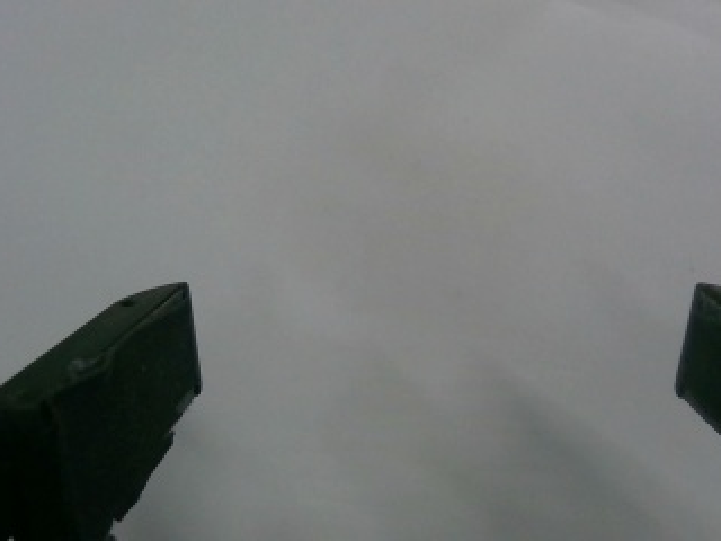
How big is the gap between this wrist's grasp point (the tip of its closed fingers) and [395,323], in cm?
3.3

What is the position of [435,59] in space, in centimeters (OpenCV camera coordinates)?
(3.1, -8.6, 19.9)

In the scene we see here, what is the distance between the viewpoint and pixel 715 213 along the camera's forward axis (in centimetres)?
15.8

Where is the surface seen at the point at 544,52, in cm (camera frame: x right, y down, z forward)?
(7.7, -9.2, 20.0)

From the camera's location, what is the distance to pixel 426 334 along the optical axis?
0.141m

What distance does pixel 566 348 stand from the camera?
137 millimetres

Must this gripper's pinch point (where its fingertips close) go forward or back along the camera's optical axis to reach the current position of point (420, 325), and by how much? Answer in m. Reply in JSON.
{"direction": "forward", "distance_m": 0.031}

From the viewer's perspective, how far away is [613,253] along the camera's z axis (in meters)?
0.152

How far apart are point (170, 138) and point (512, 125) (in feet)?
0.411

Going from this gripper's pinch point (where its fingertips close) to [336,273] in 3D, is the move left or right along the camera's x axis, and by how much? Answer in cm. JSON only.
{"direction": "left", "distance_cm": 2.3}

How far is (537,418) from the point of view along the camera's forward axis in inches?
5.04

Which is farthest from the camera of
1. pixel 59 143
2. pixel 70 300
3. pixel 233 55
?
pixel 233 55

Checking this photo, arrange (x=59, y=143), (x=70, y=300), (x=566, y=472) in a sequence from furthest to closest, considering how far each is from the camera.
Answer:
1. (x=59, y=143)
2. (x=70, y=300)
3. (x=566, y=472)

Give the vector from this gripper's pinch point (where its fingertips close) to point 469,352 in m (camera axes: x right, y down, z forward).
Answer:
(0.015, 0.017, 0.026)

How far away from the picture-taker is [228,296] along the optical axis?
14.8 centimetres

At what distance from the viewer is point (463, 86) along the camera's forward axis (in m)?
0.191

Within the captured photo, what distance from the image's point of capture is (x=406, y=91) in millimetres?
190

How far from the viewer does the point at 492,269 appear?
0.151 metres

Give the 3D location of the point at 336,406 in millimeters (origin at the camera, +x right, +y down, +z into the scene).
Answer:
(-6, 36, 132)

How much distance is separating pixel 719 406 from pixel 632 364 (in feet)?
0.209

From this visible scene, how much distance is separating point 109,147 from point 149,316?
0.129 m

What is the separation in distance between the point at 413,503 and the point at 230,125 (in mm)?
141

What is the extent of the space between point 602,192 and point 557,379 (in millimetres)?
72

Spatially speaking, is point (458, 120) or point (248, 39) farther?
point (248, 39)

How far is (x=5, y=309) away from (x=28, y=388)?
0.363ft

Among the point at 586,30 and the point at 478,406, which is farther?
the point at 586,30

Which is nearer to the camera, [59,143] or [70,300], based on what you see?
[70,300]
